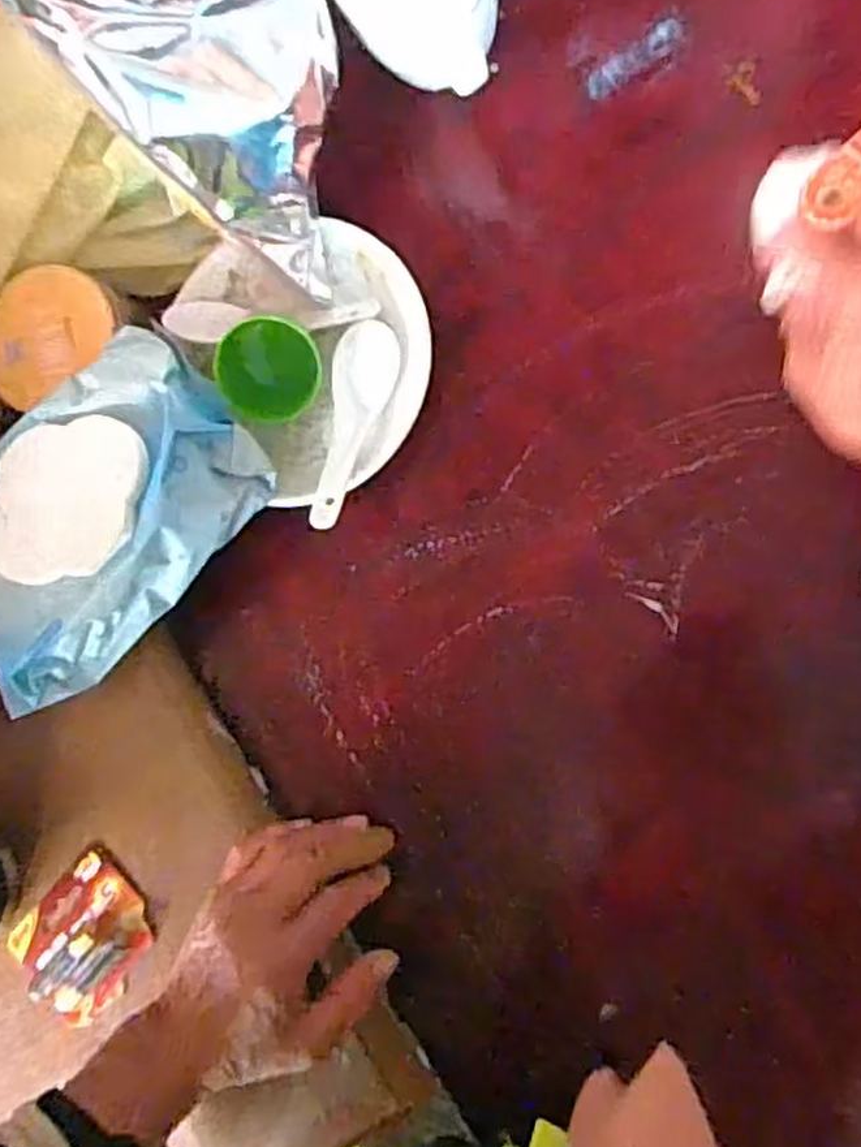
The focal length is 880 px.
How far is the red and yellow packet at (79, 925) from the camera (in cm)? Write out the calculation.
Endpoints: (135, 882), (32, 998)
Physical size ~ 8.4 cm
Size in pixels = sqrt((135 - 32)**2 + (998 - 882)**2) = 155 px
Depth = focal length * physical size / size in pixels = 880 * 8.4 / 155 = 47.7 cm
